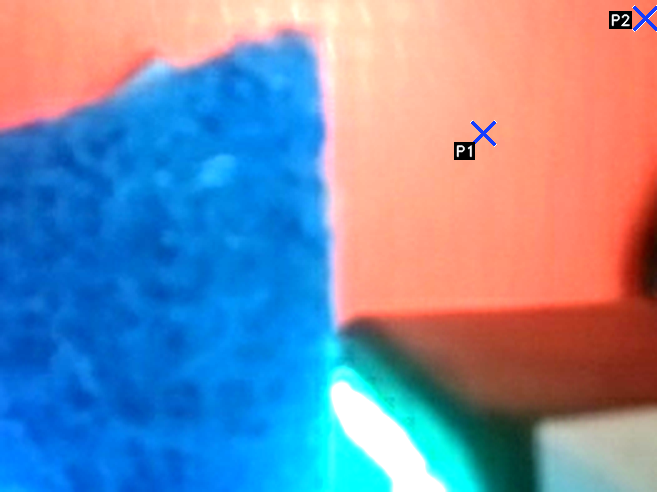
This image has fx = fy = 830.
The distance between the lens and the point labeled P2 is 21.7 cm.
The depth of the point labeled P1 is 21.3 cm.
